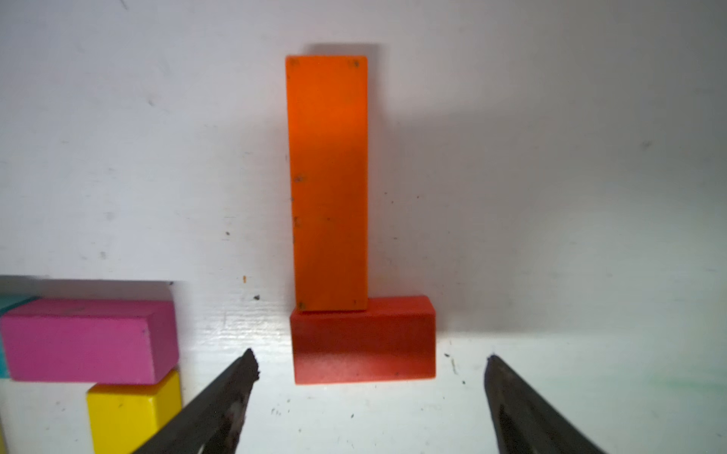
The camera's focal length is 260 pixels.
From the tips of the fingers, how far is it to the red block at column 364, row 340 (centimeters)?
It measures 1.3 cm.
